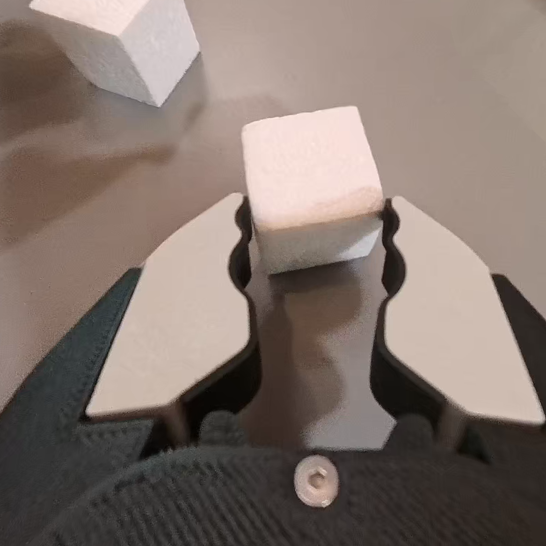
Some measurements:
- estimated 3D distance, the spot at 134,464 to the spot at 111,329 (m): 0.029
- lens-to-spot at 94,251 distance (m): 0.193
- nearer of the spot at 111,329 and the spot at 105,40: spot at 111,329
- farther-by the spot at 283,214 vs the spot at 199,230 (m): 0.022
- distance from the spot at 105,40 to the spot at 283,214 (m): 0.126
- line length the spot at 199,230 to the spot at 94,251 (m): 0.105
